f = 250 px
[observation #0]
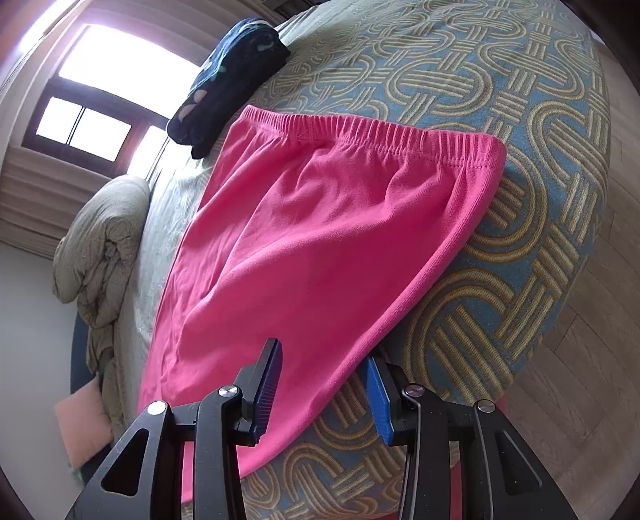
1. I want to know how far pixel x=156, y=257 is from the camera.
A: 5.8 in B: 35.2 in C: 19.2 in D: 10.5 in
C
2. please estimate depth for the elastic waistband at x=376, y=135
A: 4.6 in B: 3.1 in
A
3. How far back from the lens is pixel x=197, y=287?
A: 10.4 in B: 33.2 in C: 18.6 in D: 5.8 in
A
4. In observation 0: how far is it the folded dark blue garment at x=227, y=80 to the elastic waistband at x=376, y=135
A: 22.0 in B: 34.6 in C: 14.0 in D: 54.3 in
C
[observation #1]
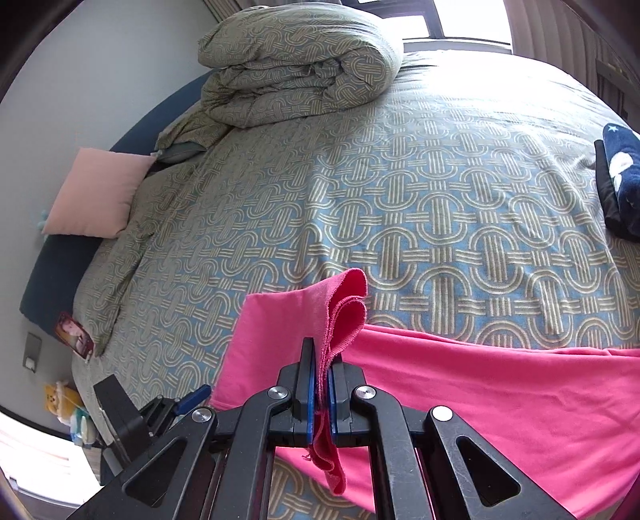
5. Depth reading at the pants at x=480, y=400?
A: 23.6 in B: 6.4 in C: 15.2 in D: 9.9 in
B
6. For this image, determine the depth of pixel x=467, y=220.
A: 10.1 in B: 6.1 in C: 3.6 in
A
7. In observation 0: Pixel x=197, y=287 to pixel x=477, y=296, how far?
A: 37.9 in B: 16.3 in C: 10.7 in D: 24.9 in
C
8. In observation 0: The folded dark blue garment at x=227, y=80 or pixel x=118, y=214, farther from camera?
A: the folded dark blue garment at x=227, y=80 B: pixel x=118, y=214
B
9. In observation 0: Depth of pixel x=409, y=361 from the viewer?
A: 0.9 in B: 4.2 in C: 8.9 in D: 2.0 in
B
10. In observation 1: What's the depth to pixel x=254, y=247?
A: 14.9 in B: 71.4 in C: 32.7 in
A
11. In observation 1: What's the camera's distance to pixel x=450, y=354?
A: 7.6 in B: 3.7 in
A
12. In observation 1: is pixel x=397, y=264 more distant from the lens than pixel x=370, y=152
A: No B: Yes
A
